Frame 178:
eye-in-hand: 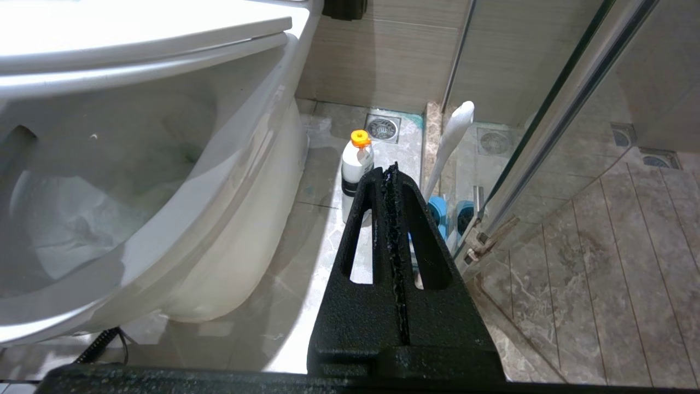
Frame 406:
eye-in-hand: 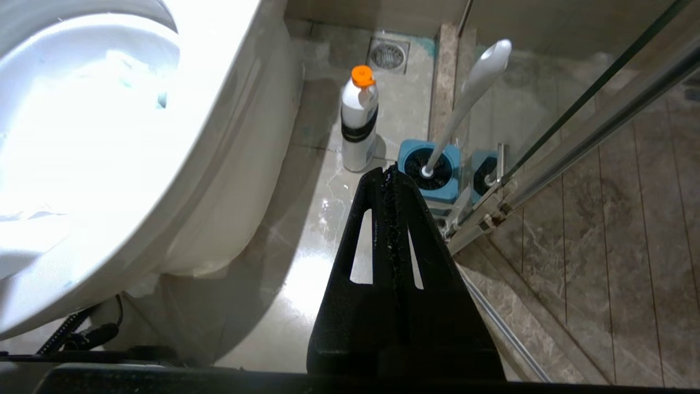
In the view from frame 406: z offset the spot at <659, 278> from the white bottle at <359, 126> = 9.6 cm
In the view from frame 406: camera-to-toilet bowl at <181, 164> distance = 32.0 cm
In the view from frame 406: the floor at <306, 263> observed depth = 69.2 cm
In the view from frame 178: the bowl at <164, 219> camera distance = 37.2 cm
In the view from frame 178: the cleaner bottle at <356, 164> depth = 64.8 cm
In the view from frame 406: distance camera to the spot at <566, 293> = 65.3 cm
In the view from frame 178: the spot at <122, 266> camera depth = 33.6 cm
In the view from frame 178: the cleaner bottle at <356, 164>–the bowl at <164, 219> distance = 35.5 cm
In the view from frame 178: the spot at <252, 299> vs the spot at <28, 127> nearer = the spot at <28, 127>
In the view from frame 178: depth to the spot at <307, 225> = 82.2 cm
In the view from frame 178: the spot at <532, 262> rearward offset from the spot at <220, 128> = 31.2 cm
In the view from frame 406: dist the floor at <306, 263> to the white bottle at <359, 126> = 28.8 cm
